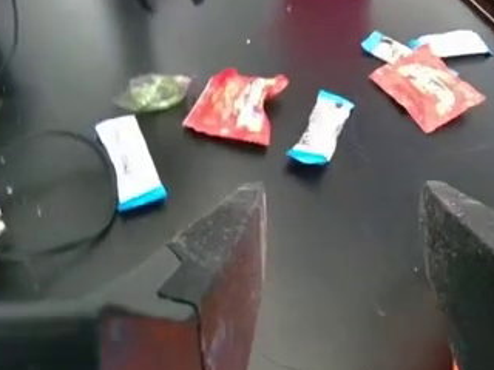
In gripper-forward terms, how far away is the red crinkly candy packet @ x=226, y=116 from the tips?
29.3 cm.
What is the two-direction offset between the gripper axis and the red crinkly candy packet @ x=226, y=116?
To line the gripper up with the red crinkly candy packet @ x=226, y=116 in its own frame, it should move 7.1 cm left and 8.7 cm down.
